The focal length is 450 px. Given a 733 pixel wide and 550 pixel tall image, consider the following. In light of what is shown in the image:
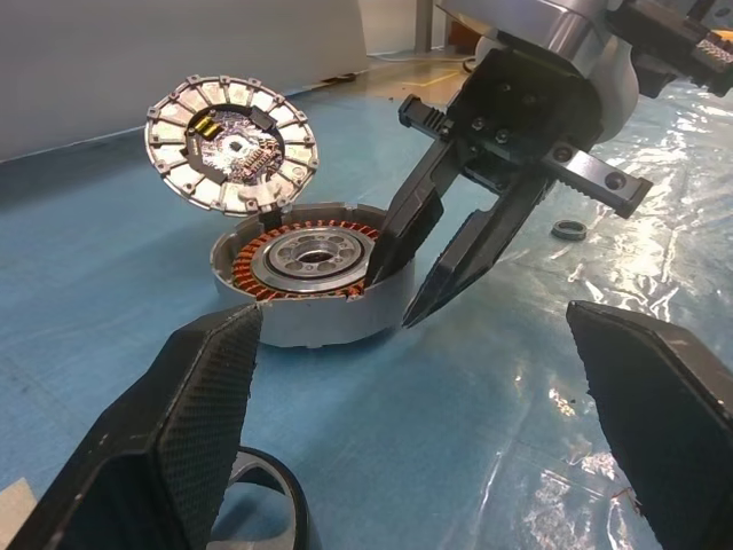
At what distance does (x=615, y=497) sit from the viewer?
0.474 ft

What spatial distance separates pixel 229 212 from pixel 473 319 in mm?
137

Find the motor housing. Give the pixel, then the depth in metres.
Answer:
(300, 281), 0.201 metres

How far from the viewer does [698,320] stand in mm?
218

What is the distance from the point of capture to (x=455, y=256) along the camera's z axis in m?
0.169

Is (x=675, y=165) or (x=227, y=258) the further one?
(x=675, y=165)

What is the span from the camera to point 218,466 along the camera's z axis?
7.7 cm

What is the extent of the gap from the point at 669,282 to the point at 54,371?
311 millimetres

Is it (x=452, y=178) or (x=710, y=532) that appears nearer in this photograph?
(x=710, y=532)

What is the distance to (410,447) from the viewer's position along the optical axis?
0.538ft

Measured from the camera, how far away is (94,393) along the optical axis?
0.629 ft

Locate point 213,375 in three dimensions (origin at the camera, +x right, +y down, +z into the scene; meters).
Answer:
(-0.026, 0.016, 0.075)

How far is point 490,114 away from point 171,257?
0.217 metres

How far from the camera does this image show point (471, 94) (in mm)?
172

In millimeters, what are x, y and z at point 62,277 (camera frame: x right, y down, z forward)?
(-190, -1, 275)

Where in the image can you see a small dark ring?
[569, 229]

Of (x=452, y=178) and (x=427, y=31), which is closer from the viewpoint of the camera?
(x=452, y=178)

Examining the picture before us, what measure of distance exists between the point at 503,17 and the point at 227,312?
0.352 feet

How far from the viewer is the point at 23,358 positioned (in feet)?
0.699
